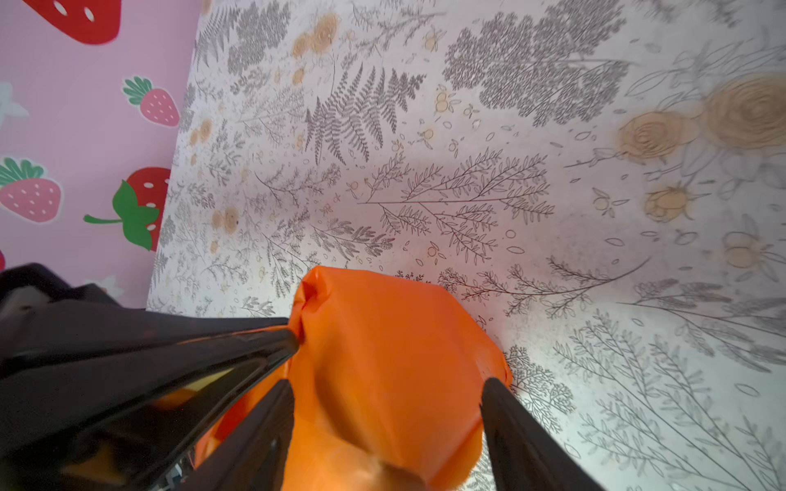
**Question:** Measure the sideways offset of the grey floral covering at (538, 156) from the jaws. I need it in centimeters.
**Answer:** 10.6 centimeters to the right.

**Question:** Along the direction of approach, how far does the grey floral covering at (538, 156) lie ahead of the tips in centimeters?
**Answer:** Approximately 14.1 centimeters.

**Question:** Say whether I should move up or down, in my camera's view, to point at the grey floral covering at (538, 156).
**Answer:** Up.

